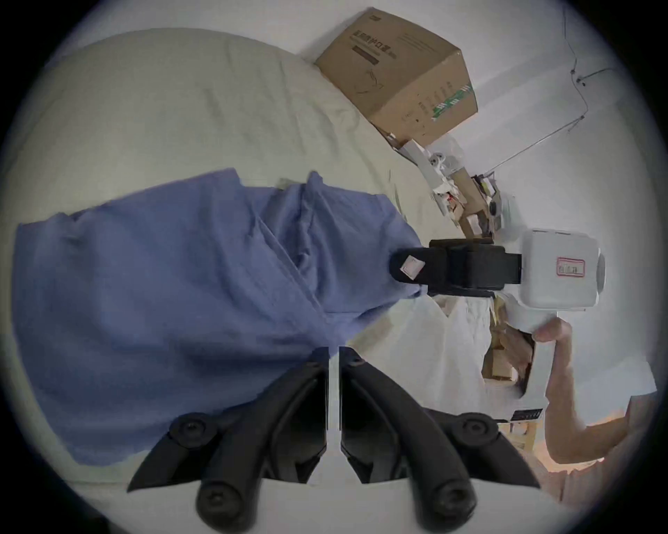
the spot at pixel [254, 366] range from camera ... 11.7 cm
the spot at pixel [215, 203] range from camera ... 13.4 cm
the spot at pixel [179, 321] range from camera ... 9.7 cm
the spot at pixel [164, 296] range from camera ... 9.4 cm
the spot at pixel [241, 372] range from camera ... 11.0 cm
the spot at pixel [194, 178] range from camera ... 13.3 cm
